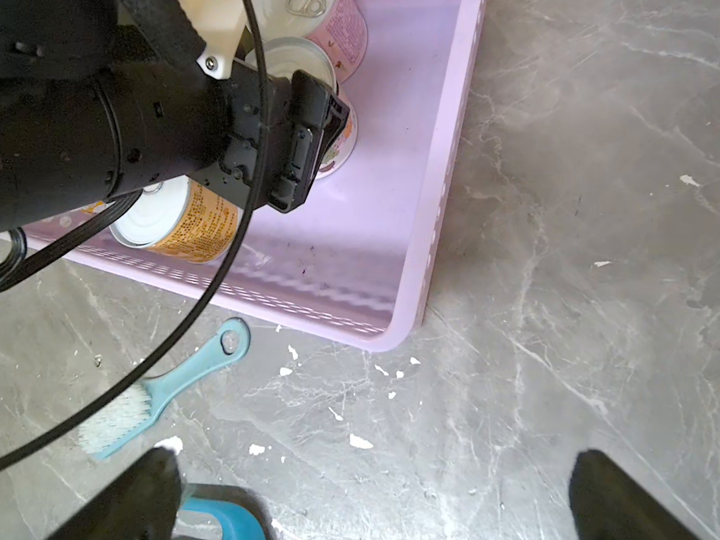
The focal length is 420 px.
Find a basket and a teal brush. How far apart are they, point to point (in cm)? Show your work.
Basket: pixel (330, 271), depth: about 31.1 cm
Teal brush: pixel (135, 409), depth: about 32.6 cm
Gap across the image: about 18.3 cm
Depth gap = 32.6 - 31.1 = 1.5 cm
Distance = sqrt(gap across the image^2 + depth gap^2) = sqrt(18.3^2 + 1.5^2) = 18.4 cm
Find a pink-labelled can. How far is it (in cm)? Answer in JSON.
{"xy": [306, 6], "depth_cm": 29.6}
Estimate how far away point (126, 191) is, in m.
0.164
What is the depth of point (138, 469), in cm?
8.6
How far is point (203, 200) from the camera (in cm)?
30.6
